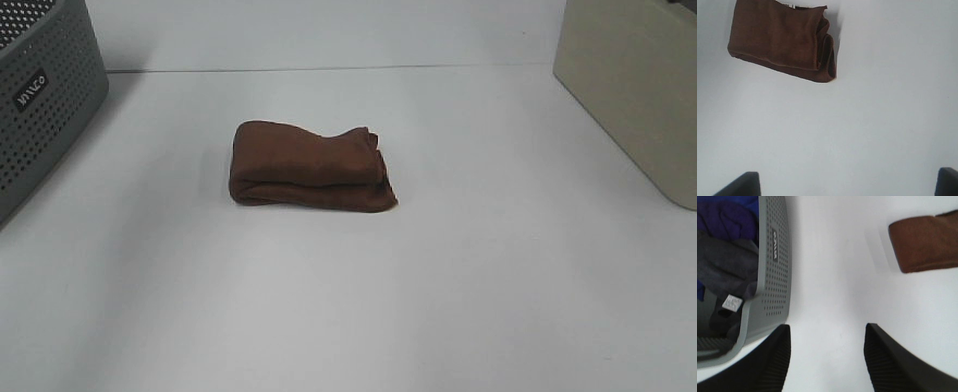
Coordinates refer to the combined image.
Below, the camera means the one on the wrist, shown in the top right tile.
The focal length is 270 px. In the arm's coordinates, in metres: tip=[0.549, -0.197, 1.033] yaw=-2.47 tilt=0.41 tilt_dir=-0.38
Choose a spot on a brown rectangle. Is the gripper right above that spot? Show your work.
Brown rectangle: at (782, 40)
Where the gripper would land: (881, 137)
Gap right in the image ≈ -0.147 m
Gap up in the image ≈ 0.145 m
Image right, in the arm's axes = (cos(yaw), sin(yaw)) = (cos(-2.47), sin(-2.47)) = (-0.783, -0.622)
Image up, in the arm's axes = (-sin(yaw), cos(yaw)) = (0.622, -0.783)
Move = gap right × image right + gap up × image up = -0.147 × (-0.783, -0.622) + 0.145 × (0.622, -0.783) = (0.205, -0.022) m
Goal = tip + move = (0.549, -0.197) + (0.205, -0.022) = (0.754, -0.219) m
Length of the move = √(0.205² + (-0.022)²) = 0.206 m
Lined up (within 0.02 m)? 0.206 ≥ 0.02, so no
